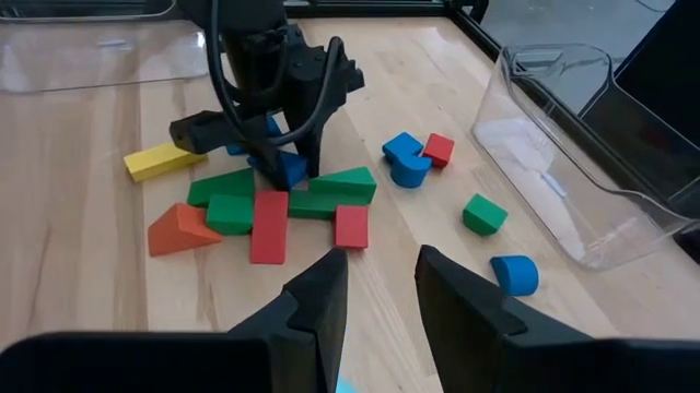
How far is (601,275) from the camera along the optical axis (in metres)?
0.355

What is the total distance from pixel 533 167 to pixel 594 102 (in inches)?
6.64

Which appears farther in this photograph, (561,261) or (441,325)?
(561,261)

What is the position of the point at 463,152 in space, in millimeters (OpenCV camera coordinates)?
(136, -57, 441)

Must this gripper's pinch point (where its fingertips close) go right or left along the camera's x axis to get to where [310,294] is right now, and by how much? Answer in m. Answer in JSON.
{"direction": "left", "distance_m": 0.019}

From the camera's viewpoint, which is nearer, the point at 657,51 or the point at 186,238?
the point at 186,238

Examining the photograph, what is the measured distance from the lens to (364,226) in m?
0.322

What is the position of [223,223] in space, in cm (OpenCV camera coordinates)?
(-11.1, 2.2, 30.4)

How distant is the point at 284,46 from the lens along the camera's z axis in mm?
269

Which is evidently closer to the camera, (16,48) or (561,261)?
(561,261)

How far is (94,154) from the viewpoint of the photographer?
0.350m

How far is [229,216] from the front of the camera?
12.04 inches

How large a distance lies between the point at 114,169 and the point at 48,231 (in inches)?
3.06

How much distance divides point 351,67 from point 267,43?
0.217 ft

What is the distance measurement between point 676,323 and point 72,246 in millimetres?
542

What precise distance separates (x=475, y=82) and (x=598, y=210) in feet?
0.985

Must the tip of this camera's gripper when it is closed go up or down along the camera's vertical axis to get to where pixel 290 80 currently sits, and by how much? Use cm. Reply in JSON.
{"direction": "up", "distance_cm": 11.0}

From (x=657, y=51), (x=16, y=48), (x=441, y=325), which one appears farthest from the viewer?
(x=657, y=51)

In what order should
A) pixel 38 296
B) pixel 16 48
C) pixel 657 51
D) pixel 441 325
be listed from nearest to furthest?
pixel 441 325 → pixel 38 296 → pixel 16 48 → pixel 657 51

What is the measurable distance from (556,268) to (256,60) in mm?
337

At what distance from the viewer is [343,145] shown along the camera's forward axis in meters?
0.415

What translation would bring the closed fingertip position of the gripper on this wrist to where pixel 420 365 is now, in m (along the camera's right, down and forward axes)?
(0.041, 0.111, 0.165)

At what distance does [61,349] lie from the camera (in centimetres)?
3.5

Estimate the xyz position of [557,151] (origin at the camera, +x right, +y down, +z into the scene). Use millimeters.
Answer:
(201, -46, 350)

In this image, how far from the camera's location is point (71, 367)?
35mm

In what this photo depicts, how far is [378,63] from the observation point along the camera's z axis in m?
0.541

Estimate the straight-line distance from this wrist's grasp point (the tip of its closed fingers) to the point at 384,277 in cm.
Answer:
21.4
